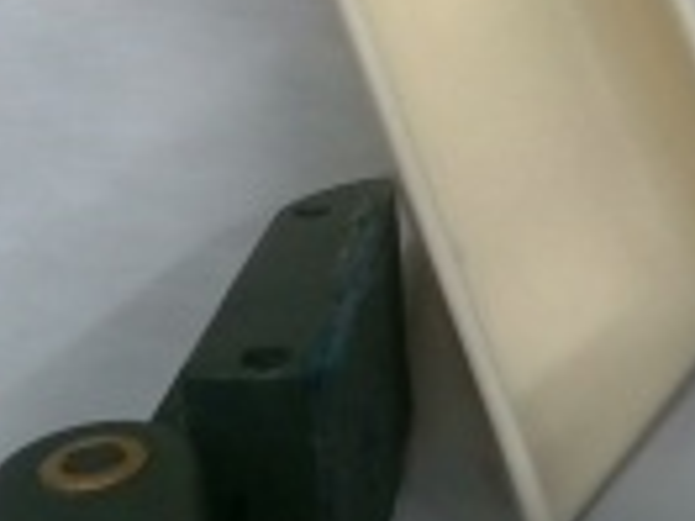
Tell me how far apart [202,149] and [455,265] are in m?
0.03

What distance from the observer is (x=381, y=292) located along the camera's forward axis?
0.09m

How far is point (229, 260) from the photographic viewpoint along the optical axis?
111 mm

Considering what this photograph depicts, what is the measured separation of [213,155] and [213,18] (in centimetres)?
1.3

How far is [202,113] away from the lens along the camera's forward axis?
0.11 m

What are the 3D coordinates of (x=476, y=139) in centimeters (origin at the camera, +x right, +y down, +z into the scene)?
(1.2, -1.0, 10.0)

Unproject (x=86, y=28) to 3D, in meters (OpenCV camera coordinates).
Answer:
(-0.023, -0.021, 0.114)

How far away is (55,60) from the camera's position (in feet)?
0.37

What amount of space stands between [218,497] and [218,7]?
0.05 meters

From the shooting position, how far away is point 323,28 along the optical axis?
4.41 inches

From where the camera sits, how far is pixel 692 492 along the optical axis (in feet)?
0.34

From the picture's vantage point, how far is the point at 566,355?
0.320ft

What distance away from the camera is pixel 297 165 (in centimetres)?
11.1

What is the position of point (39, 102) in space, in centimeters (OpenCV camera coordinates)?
(-2.7, -1.4, 11.4)

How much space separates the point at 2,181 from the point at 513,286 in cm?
4.9

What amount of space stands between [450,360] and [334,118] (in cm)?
2.6

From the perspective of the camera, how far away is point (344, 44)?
11.2 centimetres
